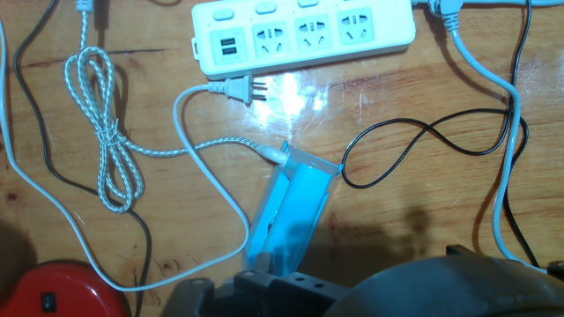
(1) Where along the depth axis is pixel column 106, row 285, counting from the camera?
Solution: About 42.0cm
(2) Do you think pixel column 315, row 184 or pixel column 199, row 121 is closer to the camera?
Solution: Pixel column 315, row 184
(3) What distance separates pixel column 435, row 207 from the camera?
Solution: About 43.1cm
(4) Camera distance of pixel column 422, row 59?
Solution: About 42.4cm
(5) Say the depth of pixel column 476, row 170.
Solution: About 42.9cm
(6) Checking: how far is pixel column 550, row 211 from pixel column 422, row 59?
Solution: About 21.5cm
